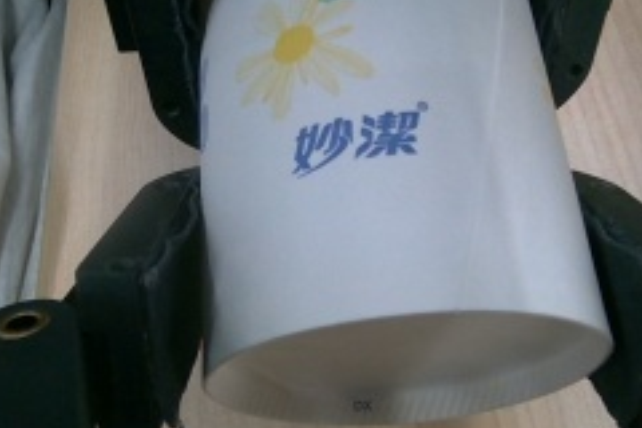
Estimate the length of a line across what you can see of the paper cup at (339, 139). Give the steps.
True span ≈ 4.7 cm
Edge pixels: (205, 142), (558, 136)
Apparent span = √((558 - 205)² + (142 - 136)²) = 353 px
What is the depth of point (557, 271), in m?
0.066
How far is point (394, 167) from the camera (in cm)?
6.4
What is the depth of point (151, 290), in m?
0.065
